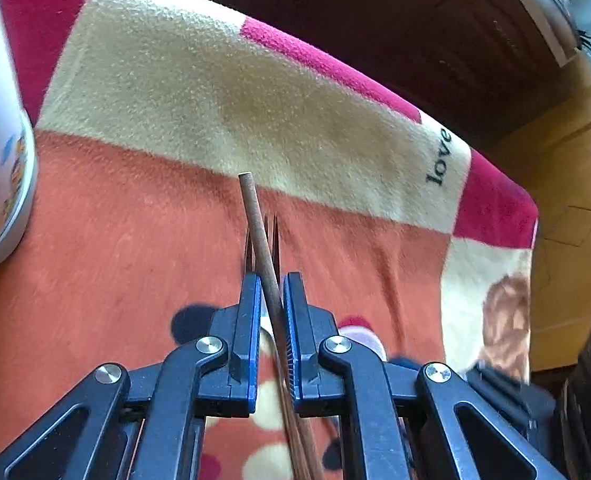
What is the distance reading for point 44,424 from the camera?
0.046 m

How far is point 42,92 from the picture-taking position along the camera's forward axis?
0.401 feet

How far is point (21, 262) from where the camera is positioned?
0.374ft

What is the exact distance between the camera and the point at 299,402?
0.071 m

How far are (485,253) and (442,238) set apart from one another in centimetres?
9.8

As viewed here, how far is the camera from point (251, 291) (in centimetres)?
10.9

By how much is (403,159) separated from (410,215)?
47mm

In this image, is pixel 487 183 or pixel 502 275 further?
pixel 502 275

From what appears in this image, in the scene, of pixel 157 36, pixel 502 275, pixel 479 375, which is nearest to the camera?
pixel 157 36

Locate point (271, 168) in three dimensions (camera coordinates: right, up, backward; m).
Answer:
(-0.014, 0.044, -0.196)

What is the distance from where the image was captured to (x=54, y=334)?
0.116 metres

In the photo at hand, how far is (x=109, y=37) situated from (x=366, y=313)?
237 millimetres

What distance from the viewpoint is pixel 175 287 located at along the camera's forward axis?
0.157 meters

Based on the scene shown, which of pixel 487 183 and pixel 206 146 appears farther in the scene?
pixel 487 183

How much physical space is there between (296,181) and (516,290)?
0.353 metres

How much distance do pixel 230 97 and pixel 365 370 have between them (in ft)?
0.525

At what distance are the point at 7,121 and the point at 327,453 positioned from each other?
236mm

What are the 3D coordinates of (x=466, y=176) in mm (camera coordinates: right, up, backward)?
(168, 57, -284)

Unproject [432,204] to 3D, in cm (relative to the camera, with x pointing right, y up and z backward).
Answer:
(12.0, 2.9, -26.6)

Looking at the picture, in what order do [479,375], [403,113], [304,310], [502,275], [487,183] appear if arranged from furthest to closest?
[502,275] → [487,183] → [403,113] → [479,375] → [304,310]

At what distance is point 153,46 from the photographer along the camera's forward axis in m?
0.142

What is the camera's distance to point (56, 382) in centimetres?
11.0
